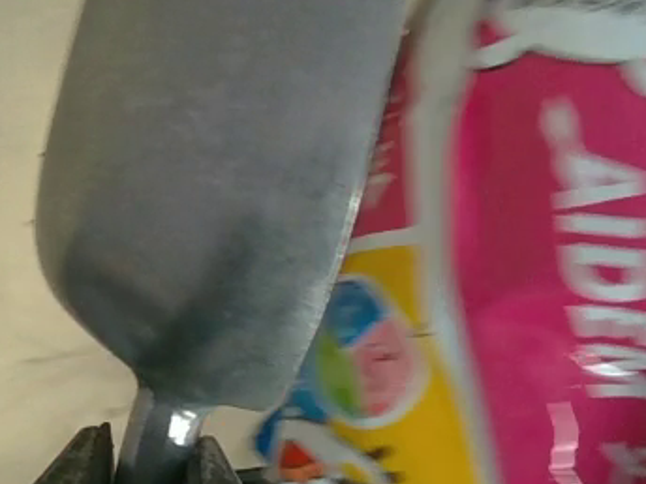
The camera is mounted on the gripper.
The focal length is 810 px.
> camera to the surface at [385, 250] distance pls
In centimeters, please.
roughly 31.9 centimeters
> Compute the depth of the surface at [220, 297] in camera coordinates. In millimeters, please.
roughly 113 millimeters
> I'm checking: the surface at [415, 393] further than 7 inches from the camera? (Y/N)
Y
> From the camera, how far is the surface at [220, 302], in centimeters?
roughly 11.3 centimeters
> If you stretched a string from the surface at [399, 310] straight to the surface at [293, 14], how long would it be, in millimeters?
roughly 214 millimeters
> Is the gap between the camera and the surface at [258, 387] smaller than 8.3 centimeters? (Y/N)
N
